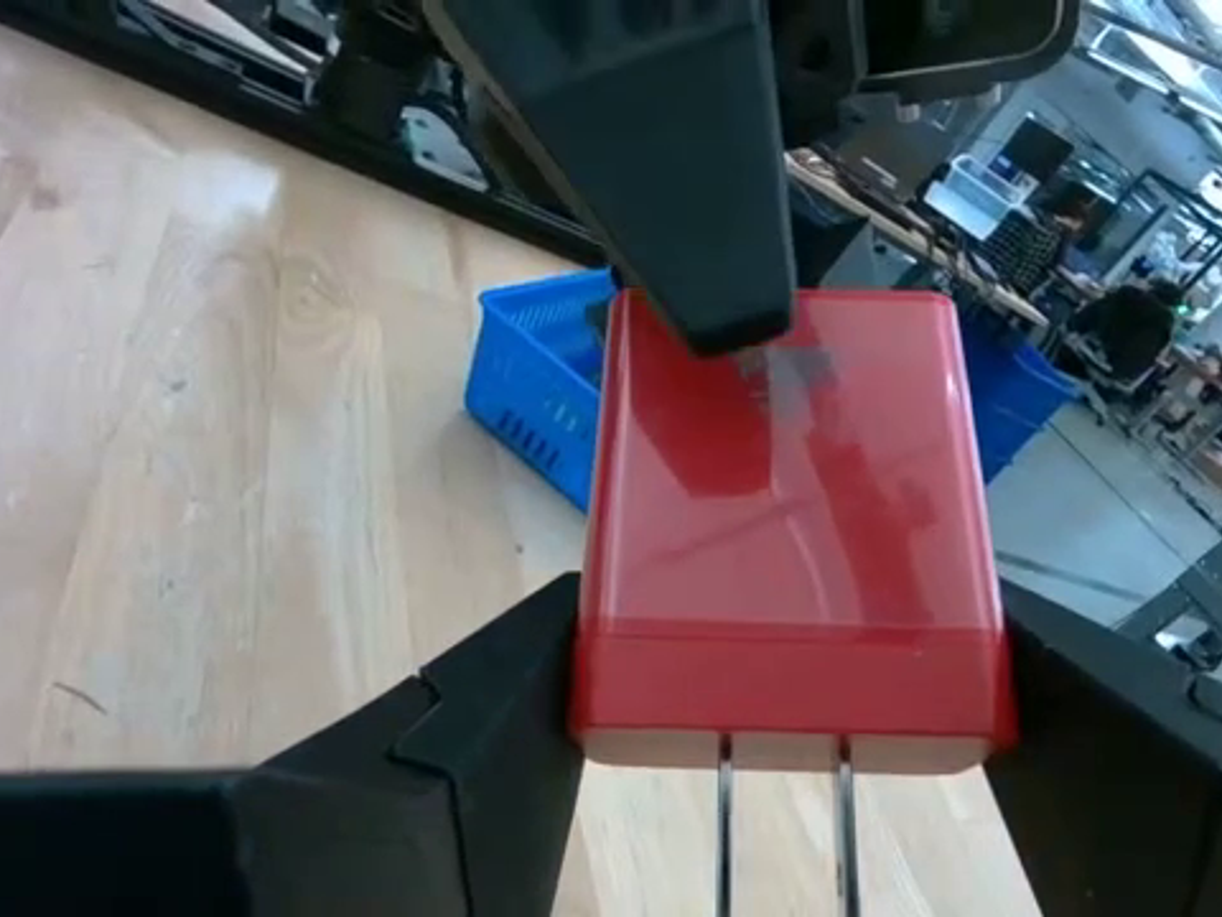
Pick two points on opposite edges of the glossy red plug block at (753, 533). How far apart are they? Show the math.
True size ≈ 4.3 cm
Edge pixels: (589, 533), (986, 533)
Size in the image = 986 − 589 = 397 px
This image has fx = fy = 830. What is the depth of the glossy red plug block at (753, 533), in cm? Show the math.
Distance = focal length × true size ÷ size in the image = 830 × 4.3 ÷ 397 = 9.0 cm
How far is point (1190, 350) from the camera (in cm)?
513.6
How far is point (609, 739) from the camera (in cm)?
8.4
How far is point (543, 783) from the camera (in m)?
0.080
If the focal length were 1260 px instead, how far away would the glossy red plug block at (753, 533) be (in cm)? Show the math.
Distance = focal length × true size ÷ size in the image = 1260 × 4.3 ÷ 397 = 13.6 cm
